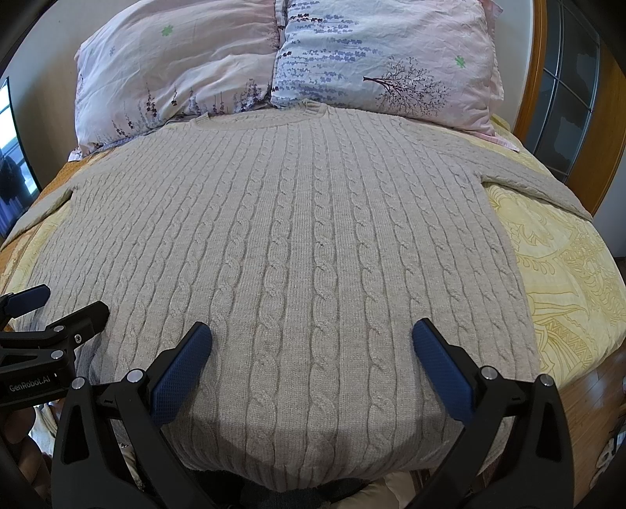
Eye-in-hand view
Find the depth of point (x=329, y=291).
12.0 cm from the camera.
Guess how far point (x=141, y=123) is from the lens.
Close to 33.1 cm.
If I drew a straight line from point (x=141, y=123) to point (x=329, y=291), how long would it be?
It's about 48.9 cm.
What is the depth value of point (x=246, y=202)?
Looks like 17.1 cm.
Point (x=379, y=138) is how far from the camera?
25.3 cm, roughly.
please estimate depth for point (x=247, y=165)
21.2 cm.
